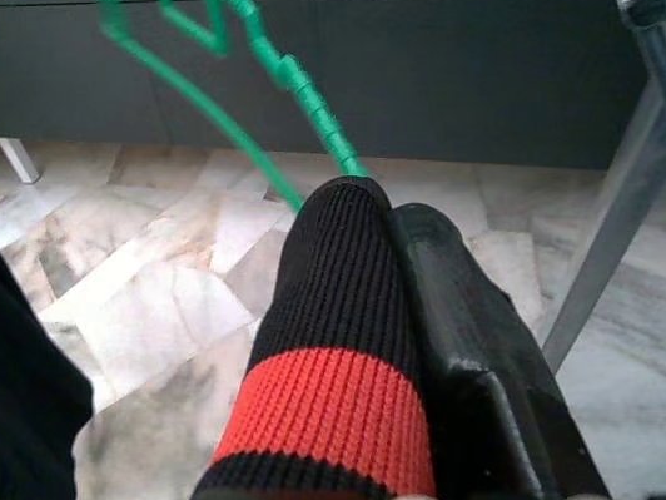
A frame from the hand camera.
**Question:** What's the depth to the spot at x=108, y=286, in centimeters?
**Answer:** Around 114.5 centimeters

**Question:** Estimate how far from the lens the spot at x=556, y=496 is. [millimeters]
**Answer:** Around 73 millimeters

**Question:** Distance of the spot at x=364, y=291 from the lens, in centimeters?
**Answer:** Around 6.5 centimeters

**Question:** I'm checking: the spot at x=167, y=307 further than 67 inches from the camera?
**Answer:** Nope

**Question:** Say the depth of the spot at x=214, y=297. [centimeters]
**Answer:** Around 109.6 centimeters

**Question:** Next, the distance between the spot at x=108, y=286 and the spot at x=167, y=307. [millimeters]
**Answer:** Around 173 millimeters

